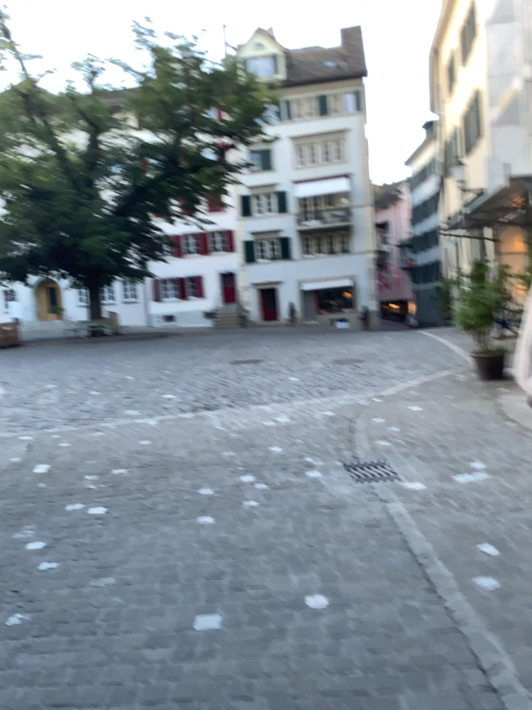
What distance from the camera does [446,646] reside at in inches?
86.3

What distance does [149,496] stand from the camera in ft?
13.5

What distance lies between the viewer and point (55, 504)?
4.08m

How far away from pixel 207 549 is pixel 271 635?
94cm

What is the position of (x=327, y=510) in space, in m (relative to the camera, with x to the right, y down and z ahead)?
(0.39, 1.03, 3.71)

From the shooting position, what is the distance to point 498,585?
2.64 metres

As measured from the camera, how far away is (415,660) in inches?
83.5

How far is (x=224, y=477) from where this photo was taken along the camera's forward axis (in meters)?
4.50

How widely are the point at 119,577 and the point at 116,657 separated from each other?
27.7 inches

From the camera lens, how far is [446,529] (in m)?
3.29

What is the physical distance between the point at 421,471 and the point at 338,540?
4.24 feet

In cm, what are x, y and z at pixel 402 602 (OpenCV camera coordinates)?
(60, 111, 255)

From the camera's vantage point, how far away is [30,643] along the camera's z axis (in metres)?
2.36

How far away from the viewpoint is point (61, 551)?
3.27 metres

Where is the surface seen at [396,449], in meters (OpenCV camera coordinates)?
(1.09, 0.85, 4.86)
